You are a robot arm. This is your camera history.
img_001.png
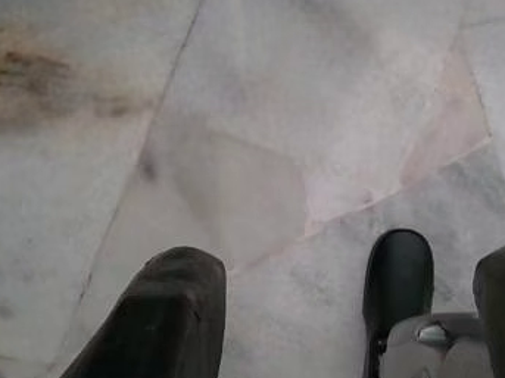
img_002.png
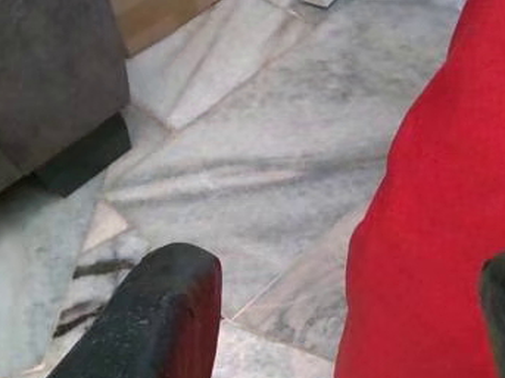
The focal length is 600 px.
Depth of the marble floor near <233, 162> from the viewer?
81.1cm
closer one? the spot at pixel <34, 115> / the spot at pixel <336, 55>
the spot at pixel <34, 115>
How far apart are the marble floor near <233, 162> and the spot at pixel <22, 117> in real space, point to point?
25.8cm
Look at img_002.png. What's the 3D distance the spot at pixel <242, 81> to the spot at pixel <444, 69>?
59.6cm
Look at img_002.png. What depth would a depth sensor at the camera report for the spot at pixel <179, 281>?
8.3cm
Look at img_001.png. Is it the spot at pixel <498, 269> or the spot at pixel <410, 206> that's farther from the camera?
the spot at pixel <410, 206>
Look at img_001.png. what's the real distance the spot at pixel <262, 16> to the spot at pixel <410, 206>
25.5cm
